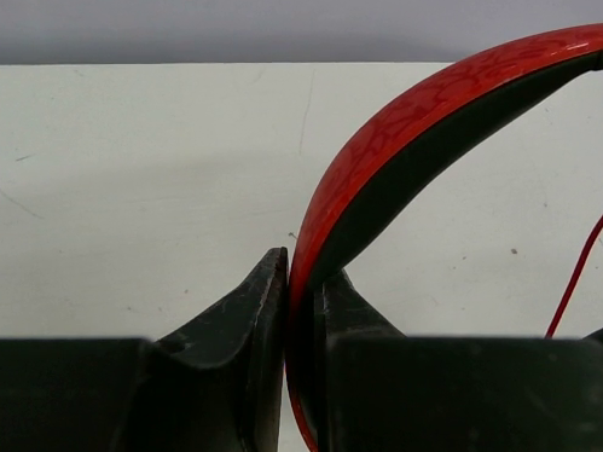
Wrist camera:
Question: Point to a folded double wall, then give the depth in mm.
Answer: no folded double wall in this image

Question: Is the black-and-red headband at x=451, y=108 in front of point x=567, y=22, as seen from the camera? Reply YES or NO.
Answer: YES

